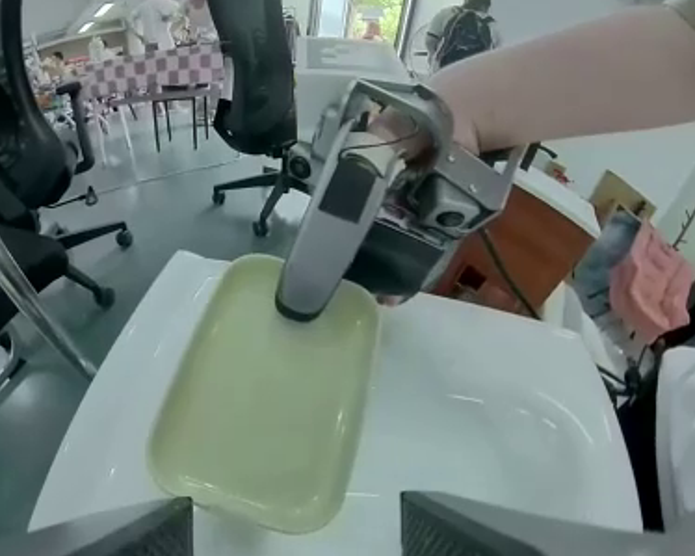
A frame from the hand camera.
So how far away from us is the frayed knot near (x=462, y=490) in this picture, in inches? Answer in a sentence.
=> I can't find the frayed knot in this picture.
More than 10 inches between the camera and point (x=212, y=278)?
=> no
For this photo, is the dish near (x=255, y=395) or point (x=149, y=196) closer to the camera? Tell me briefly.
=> The dish near (x=255, y=395).
